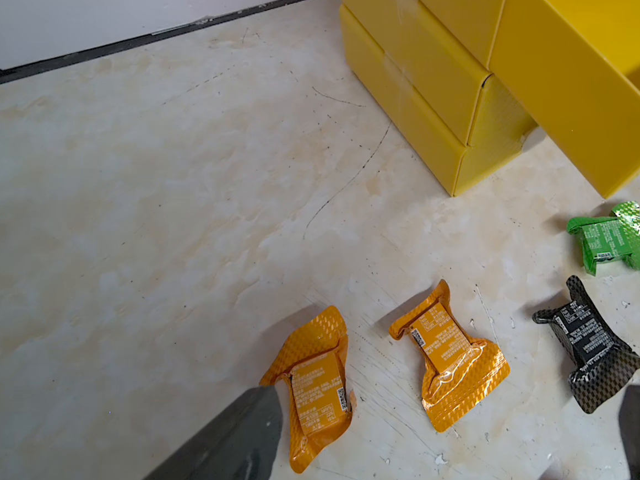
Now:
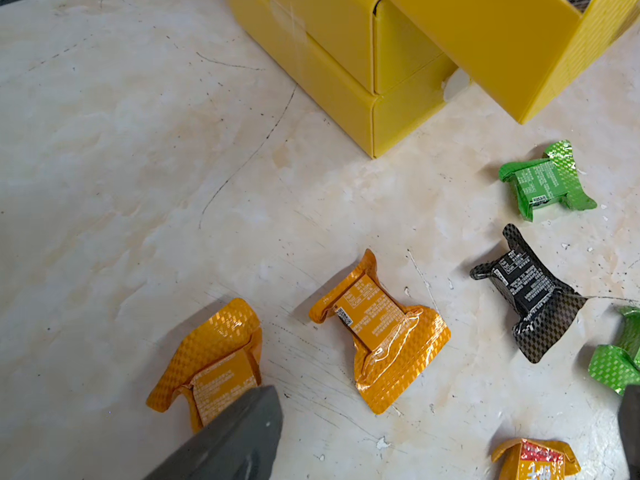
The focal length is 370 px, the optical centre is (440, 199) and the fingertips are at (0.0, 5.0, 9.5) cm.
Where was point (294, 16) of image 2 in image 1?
[404, 72]
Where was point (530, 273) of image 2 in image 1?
[589, 325]
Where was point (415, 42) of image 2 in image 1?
[507, 105]
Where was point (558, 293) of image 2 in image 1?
[615, 350]
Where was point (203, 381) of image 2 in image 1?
[299, 373]
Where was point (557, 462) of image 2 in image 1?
out of view
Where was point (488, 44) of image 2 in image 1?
[586, 133]
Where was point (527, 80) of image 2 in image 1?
[617, 168]
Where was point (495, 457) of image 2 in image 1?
out of view
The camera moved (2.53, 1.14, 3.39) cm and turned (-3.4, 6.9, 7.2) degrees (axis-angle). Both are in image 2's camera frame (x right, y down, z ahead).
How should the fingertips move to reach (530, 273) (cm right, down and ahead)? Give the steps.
Same point in image 1: (589, 325)
Lens distortion: small
With the camera's turn undone = (589, 325) rotated by (3.4, -6.9, -7.2) degrees = (550, 281)
Disparity in x = 550 - 530 = 20 px
Pixels from centre = 550 - 440 = 110 px
Depth = (focal length * move right - pixels from centre * move ahead) / disparity = (370 * 2.53 - 110 * 3.39) / 20 = (936.1 - 372.9) / 20 = 563.2 / 20 = 28.2 cm
Right of the camera ~ 6.8 cm
Down from the camera ~ 5.2 cm
Offset = (right, down, depth) - fingertips = (6.8, 5.2, 28.2) - (0.0, 5.0, 9.5) = (6.8, 0.2, 18.7) cm
Between the fingers? no
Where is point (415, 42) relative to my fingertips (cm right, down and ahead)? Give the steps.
Same point in image 1: (507, 105)
Lens distortion: small, but non-square pixels can throw off triangulation
Depth by eye ~ 24.5 cm
Right of the camera ~ -1.7 cm
Down from the camera ~ -9.7 cm
Offset = (right, down, depth) - fingertips = (-1.7, -9.7, 24.5) - (0.0, 5.0, 9.5) = (-1.7, -14.7, 15.0) cm
Between the fingers? no
